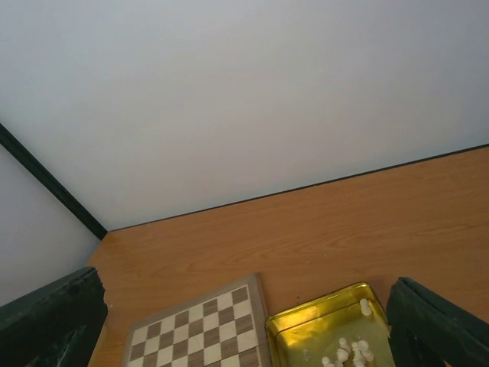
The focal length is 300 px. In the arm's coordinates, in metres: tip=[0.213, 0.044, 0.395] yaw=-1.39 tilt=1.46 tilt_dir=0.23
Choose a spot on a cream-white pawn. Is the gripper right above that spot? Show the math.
Cream-white pawn: pixel (367, 353)
Where the gripper would land: below the picture
Offset right in the picture ≈ 0.009 m
Offset up in the picture ≈ 0.139 m
Picture right, in the arm's axes = (cos(yaw), sin(yaw)) = (cos(-1.39), sin(-1.39)) = (0.180, -0.984)
Picture up, in the arm's axes = (-sin(yaw), cos(yaw)) = (0.984, 0.180)
Move = offset right × picture right + offset up × picture up = 0.009 × (0.180, -0.984) + 0.139 × (0.984, 0.180) = (0.138, 0.016) m
New position = tip + move = (0.213, 0.044) + (0.138, 0.016) = (0.351, 0.060) m
Distance to move = √(0.138² + 0.016²) = 0.139 m
Lined up (within 0.02 m)? 0.139 ≥ 0.02, so no
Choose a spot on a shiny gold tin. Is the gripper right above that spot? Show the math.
Shiny gold tin: pixel (304, 332)
Where the gripper would land: below the picture
Offset right in the picture ≈ -0.075 m
Offset up in the picture ≈ 0.192 m
Picture right, in the arm's axes = (cos(yaw), sin(yaw)) = (cos(-1.39), sin(-1.39)) = (0.180, -0.984)
Picture up, in the arm's axes = (-sin(yaw), cos(yaw)) = (0.984, 0.180)
Move = offset right × picture right + offset up × picture up = -0.075 × (0.180, -0.984) + 0.192 × (0.984, 0.180) = (0.175, 0.108) m
New position = tip + move = (0.213, 0.044) + (0.175, 0.108) = (0.388, 0.152) m
Distance to move = √(0.175² + 0.108²) = 0.206 m
Lined up (within 0.02 m)? 0.206 ≥ 0.02, so no
